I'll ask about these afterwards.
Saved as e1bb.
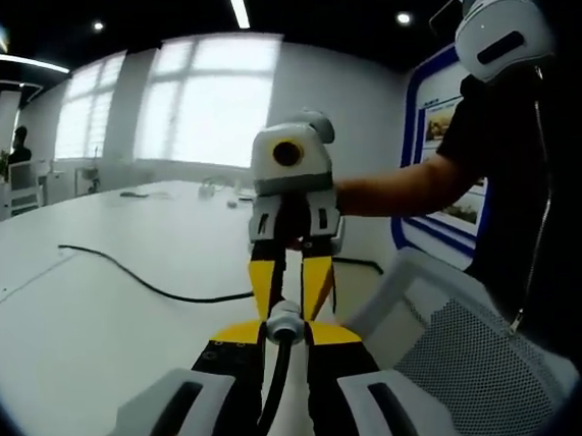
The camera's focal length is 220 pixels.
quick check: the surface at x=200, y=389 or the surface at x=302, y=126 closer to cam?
The surface at x=200, y=389

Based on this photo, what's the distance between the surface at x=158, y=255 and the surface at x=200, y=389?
47 centimeters

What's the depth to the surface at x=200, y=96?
210 centimeters

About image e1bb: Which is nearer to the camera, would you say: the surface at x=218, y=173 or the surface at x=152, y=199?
The surface at x=152, y=199

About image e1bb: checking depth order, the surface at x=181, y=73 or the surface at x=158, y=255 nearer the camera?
The surface at x=158, y=255

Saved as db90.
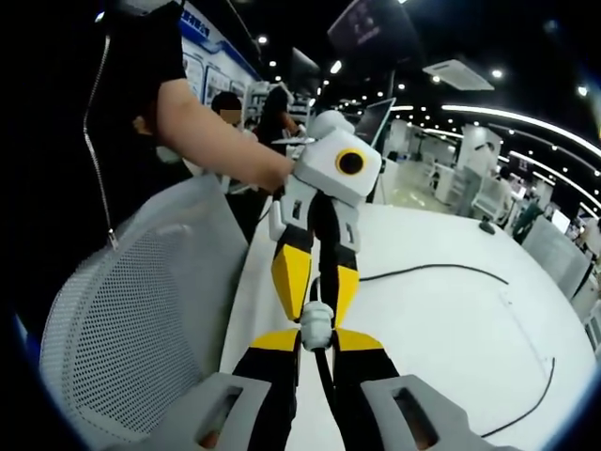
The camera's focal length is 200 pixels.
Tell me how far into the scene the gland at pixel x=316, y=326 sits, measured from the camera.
11 centimeters

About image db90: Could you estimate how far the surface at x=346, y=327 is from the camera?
25 centimeters

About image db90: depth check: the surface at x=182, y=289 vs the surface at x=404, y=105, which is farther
The surface at x=404, y=105

